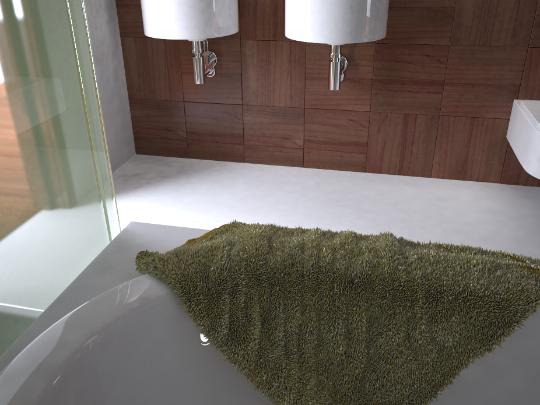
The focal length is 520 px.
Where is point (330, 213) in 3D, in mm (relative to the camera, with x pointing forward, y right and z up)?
(2230, 262, -48)

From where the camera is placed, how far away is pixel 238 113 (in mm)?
2625

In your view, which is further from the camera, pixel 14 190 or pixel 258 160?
pixel 258 160

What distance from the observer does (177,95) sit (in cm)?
266

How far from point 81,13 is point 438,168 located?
76.3 inches

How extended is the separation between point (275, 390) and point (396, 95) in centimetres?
176

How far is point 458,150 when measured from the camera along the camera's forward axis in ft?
8.06

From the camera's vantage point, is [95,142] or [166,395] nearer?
[166,395]

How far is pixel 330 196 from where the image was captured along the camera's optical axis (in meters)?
2.38

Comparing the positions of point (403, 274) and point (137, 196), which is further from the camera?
point (137, 196)

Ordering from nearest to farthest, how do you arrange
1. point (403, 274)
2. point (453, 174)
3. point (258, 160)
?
point (403, 274), point (453, 174), point (258, 160)

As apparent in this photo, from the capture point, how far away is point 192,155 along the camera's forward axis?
2.79 m

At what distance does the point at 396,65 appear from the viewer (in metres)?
2.35

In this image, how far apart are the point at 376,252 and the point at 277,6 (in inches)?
66.1

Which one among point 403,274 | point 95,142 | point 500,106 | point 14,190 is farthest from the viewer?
point 500,106

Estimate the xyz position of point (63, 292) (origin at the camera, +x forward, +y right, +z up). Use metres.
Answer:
(1.00, -0.40, -0.17)

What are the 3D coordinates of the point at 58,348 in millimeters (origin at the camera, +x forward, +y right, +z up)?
(812, -334, -231)

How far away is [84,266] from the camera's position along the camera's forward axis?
1.09 metres

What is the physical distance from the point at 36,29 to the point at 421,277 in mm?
798

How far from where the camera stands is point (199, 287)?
940 millimetres

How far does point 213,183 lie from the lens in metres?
2.52

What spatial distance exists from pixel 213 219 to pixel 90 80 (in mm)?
1197

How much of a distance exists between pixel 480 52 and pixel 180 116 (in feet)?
4.82
